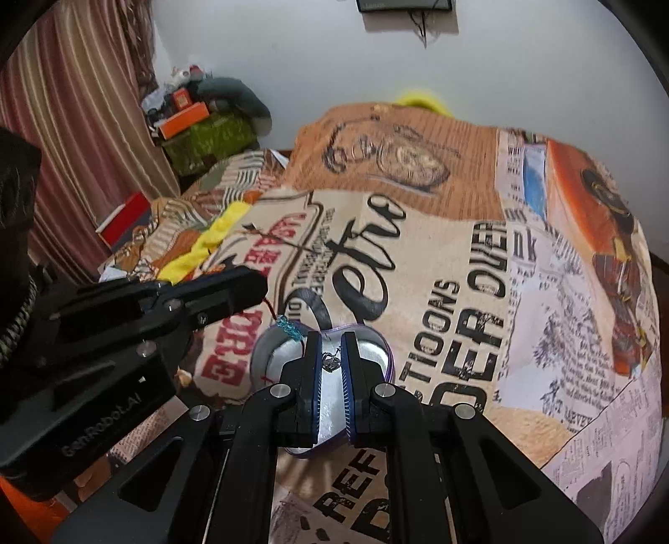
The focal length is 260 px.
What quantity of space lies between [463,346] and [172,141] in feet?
5.353

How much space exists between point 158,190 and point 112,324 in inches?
69.47

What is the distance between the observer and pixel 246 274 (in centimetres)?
11.7

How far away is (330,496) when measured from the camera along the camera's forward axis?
11.6 cm

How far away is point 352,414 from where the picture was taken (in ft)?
0.238

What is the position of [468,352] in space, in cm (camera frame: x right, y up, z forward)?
(11.0, -5.8, 17.2)

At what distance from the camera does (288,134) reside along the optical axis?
1415mm

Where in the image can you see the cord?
(271, 311)

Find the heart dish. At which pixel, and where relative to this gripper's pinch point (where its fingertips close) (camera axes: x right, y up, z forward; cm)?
[380,347], offset (3.5, -1.0, 3.4)

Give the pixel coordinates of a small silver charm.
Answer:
(332, 363)

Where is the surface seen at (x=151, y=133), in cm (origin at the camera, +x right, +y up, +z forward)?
(-109.5, 89.9, 116.4)

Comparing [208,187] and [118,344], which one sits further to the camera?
[208,187]

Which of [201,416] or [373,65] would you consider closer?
[201,416]

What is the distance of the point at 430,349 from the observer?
18.2cm

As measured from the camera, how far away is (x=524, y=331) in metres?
0.163

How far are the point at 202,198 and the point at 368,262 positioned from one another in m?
0.845

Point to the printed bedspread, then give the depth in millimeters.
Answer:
(460, 260), 226 millimeters

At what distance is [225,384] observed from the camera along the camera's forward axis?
197 millimetres

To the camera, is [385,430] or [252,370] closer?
[385,430]

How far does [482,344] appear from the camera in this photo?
0.171 metres

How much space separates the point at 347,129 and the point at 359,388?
46.9 cm
